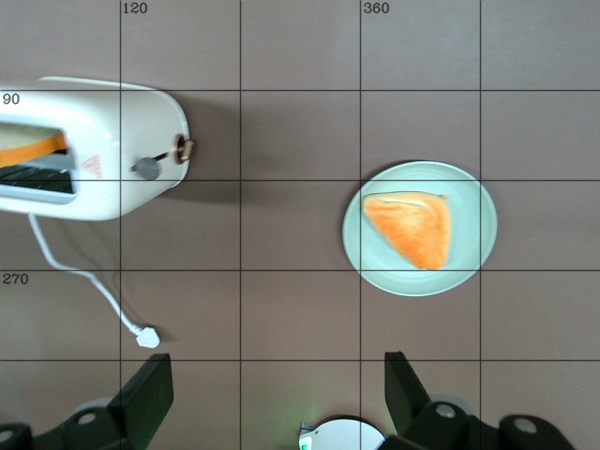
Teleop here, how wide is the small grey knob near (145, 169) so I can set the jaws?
2.5 centimeters
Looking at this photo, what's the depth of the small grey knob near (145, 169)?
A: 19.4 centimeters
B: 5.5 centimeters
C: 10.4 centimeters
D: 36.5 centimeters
D
